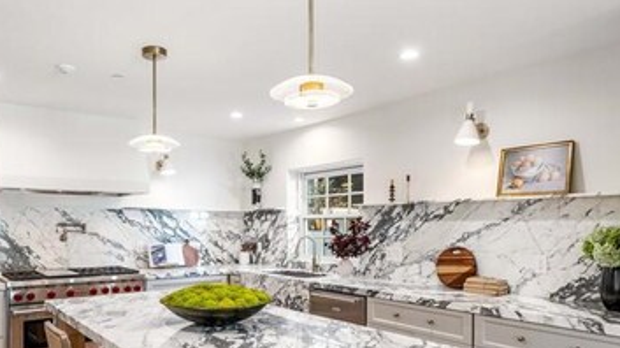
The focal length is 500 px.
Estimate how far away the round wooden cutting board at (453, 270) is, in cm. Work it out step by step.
Edge pixels: (456, 245), (456, 290)
Physical size ≈ 30.7 cm
Size in the image = 290 - 245 = 45 px
Depth = focal length · physical size / size in the image = 500 · 30.7 / 45 = 341.1 cm
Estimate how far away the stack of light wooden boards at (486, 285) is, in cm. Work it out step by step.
Edge pixels: (463, 285), (510, 289)
Physical size ≈ 29.8 cm
Size in the image = √((510 - 463)² + (289 - 285)²) = 47 px
Depth = focal length · physical size / size in the image = 500 · 29.8 / 47 = 317.0 cm
